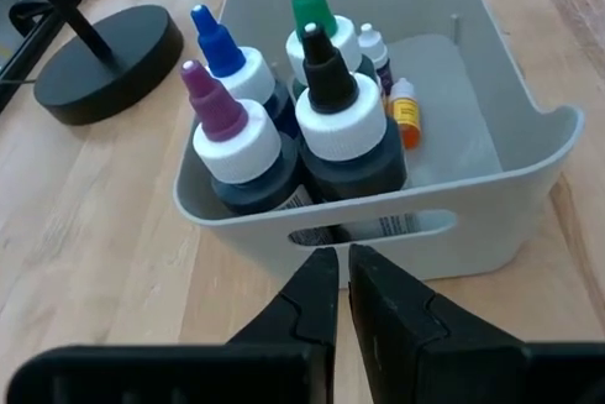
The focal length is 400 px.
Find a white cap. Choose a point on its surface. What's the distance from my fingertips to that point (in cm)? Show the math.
Where the fingertips would meet: pixel (339, 256), depth ≈ 11.0 cm
White cap: pixel (240, 157), depth ≈ 13.0 cm
Ahead = object depth - fingertip depth = 13.0 - 11.0 = 2.0 cm
Right of the fingertips ≈ -3.0 cm
Down from the fingertips ≈ -2.8 cm
Distance = √(ahead² + right² + down²) = √(2.0² + (-3.0)² + (-2.8)²) = 4.6 cm
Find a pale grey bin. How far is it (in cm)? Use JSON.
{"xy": [478, 99], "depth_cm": 23.2}
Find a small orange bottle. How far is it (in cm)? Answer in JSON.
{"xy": [404, 105], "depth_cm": 22.5}
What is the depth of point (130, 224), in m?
0.269
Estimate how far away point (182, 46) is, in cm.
39.4
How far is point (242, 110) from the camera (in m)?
0.131
